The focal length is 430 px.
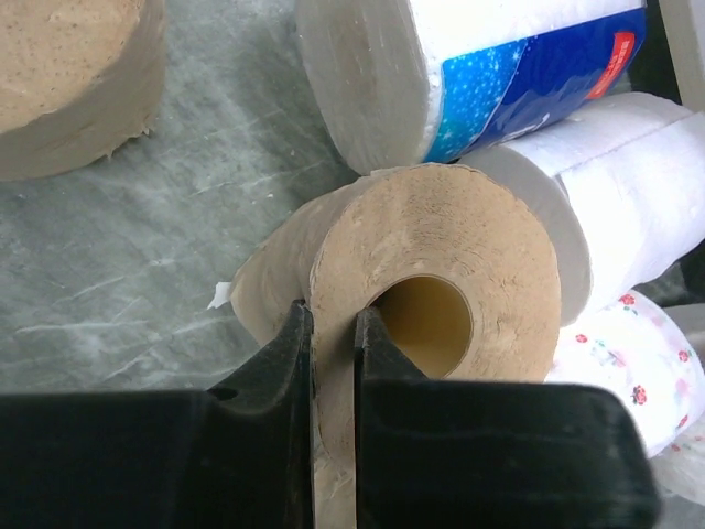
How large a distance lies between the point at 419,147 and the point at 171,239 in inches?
5.11

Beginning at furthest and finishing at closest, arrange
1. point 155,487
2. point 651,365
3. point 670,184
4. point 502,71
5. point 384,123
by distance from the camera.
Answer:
point 651,365 → point 670,184 → point 384,123 → point 502,71 → point 155,487

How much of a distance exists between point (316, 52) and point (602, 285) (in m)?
0.169

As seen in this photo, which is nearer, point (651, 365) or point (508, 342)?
point (508, 342)

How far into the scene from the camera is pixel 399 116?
16.1cm

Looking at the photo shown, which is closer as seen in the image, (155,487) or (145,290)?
(155,487)

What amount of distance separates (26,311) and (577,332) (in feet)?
0.886

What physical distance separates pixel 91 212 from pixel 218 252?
5.9 cm

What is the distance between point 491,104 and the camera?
0.158 meters

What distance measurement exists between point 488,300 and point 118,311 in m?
0.172

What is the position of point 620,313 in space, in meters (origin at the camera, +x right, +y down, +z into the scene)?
(0.145, 0.029, 0.239)

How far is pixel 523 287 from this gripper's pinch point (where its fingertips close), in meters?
0.063

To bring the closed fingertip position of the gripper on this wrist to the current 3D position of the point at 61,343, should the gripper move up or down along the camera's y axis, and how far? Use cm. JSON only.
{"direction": "down", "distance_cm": 2.1}

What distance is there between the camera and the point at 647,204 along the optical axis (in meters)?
0.196

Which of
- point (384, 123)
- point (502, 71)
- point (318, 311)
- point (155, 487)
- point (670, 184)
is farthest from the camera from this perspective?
point (670, 184)

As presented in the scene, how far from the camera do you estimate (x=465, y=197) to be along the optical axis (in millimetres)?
143

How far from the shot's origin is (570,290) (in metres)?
0.201

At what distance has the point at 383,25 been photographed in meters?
0.147

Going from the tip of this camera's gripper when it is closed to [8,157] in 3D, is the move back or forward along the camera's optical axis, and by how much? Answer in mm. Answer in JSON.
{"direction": "back", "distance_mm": 32}

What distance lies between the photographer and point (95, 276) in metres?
0.201

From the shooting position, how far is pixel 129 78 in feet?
0.401

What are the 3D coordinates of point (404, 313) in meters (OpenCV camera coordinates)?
(0.017, 0.020, 0.169)

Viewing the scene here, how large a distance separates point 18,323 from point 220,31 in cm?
16.4

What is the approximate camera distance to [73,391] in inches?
1.34

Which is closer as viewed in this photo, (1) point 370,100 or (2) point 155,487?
(2) point 155,487

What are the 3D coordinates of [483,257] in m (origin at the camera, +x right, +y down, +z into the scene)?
(0.042, -0.001, 0.150)

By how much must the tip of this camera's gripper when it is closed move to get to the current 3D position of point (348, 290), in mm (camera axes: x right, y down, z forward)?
(-1, -8, -16)
